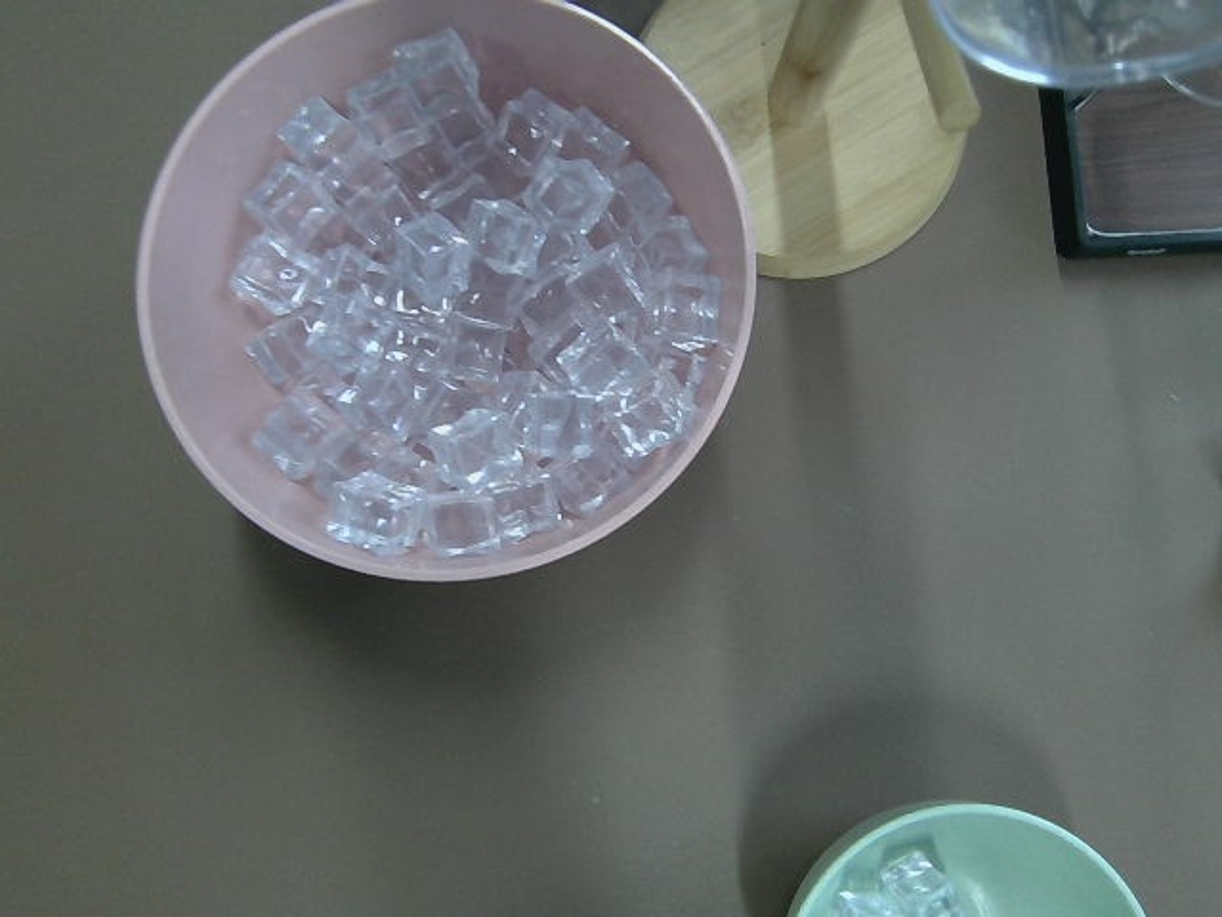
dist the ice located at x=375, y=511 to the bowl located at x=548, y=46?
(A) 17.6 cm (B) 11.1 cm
(A) 17.6 cm
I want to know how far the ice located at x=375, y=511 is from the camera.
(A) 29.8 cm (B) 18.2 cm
(A) 29.8 cm
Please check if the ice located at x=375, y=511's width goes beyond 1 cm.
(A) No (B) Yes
(B) Yes
